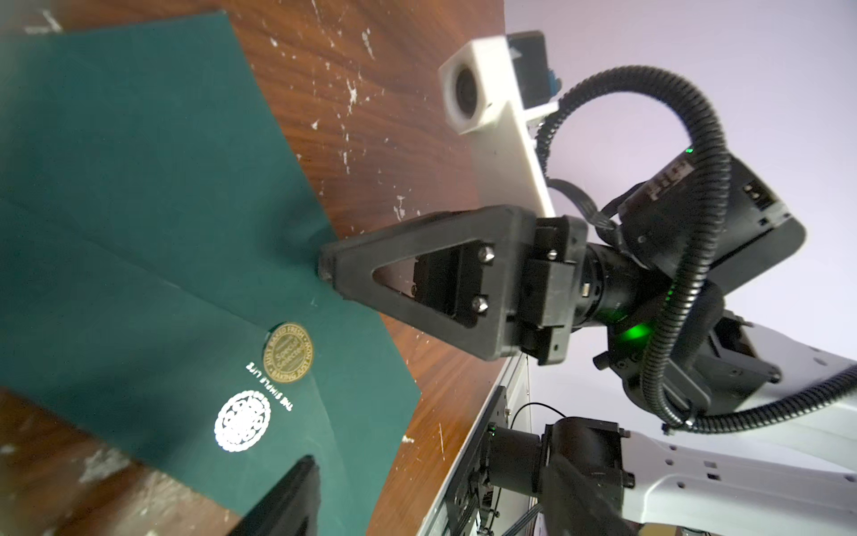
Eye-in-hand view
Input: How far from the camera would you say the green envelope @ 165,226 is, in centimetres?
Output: 9.2 centimetres
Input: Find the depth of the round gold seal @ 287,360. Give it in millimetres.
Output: 132 millimetres
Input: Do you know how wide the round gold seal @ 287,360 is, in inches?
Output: 0.9 inches
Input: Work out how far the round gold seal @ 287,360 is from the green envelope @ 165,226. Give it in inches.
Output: 2.5 inches
